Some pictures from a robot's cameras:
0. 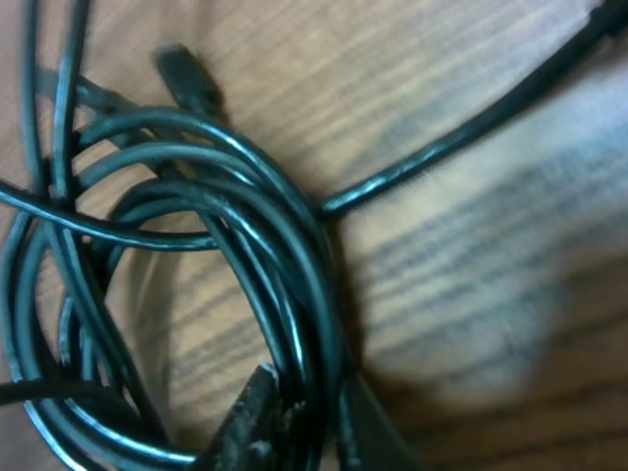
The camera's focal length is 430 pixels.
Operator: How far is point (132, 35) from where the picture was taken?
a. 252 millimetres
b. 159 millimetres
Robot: b
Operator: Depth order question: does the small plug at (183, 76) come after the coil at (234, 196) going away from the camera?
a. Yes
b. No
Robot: a
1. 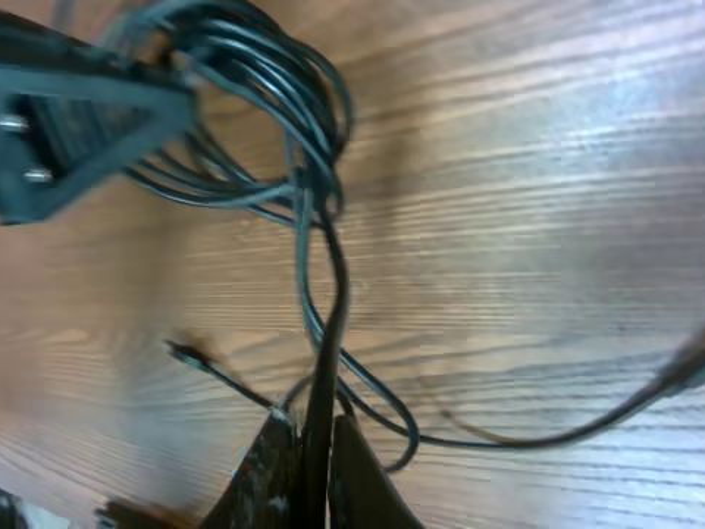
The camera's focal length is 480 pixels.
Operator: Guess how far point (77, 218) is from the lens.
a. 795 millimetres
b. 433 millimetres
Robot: b
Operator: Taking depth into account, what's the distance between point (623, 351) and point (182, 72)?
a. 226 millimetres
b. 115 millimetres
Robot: a
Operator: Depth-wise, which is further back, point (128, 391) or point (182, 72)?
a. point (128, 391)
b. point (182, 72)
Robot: a
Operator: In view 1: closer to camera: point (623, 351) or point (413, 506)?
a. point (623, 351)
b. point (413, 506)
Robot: a
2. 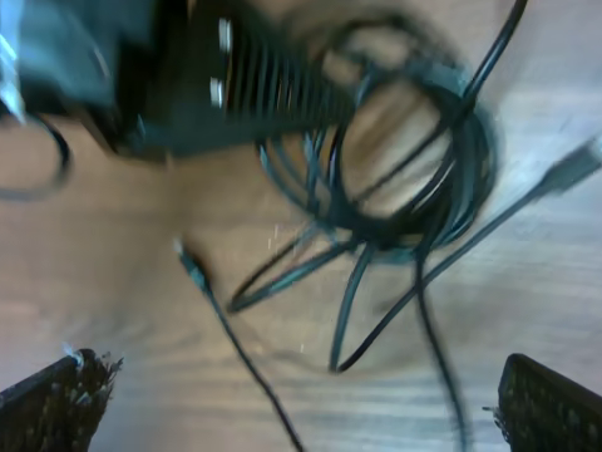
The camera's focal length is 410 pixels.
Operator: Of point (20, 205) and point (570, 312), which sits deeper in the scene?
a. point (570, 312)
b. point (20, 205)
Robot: b
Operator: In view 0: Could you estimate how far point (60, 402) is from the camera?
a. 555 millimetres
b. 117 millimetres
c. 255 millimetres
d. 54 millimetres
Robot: b
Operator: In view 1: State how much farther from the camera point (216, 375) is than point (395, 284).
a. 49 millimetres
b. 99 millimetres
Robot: b
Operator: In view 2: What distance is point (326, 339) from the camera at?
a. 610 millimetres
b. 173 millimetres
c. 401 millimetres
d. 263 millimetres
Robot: d
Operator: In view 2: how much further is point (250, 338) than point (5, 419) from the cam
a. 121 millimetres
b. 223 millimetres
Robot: b
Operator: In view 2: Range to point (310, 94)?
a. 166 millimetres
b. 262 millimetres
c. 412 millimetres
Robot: a
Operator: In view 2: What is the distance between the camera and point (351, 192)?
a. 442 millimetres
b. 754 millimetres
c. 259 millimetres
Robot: c
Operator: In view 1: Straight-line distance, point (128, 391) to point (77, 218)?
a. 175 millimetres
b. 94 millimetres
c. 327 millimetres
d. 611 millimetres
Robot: a
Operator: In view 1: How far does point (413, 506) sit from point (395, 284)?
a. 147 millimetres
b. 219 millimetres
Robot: a
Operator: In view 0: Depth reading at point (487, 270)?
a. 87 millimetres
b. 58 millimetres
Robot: a
